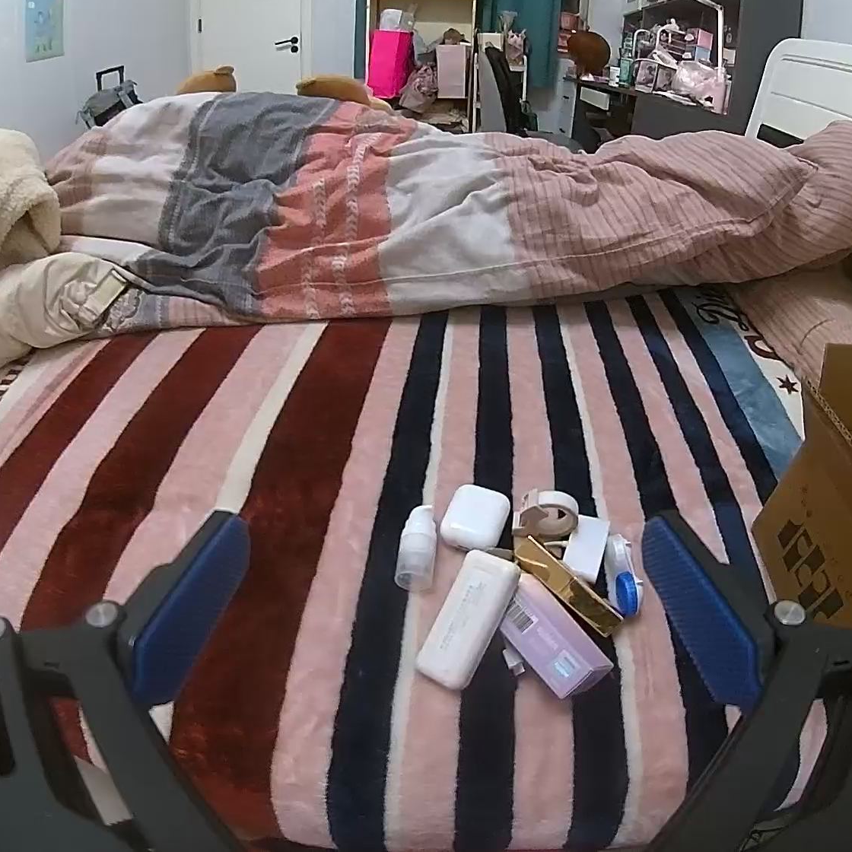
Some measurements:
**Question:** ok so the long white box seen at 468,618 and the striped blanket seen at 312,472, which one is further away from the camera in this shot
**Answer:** The striped blanket

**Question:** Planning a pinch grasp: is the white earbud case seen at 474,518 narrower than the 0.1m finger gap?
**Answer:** Yes

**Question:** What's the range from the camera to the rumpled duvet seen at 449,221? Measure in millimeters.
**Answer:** 533mm

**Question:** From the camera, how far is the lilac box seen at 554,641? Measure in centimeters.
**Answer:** 22.6cm

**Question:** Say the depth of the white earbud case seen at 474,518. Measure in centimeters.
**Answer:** 32.3cm

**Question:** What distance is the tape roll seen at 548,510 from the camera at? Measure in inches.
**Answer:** 12.5in

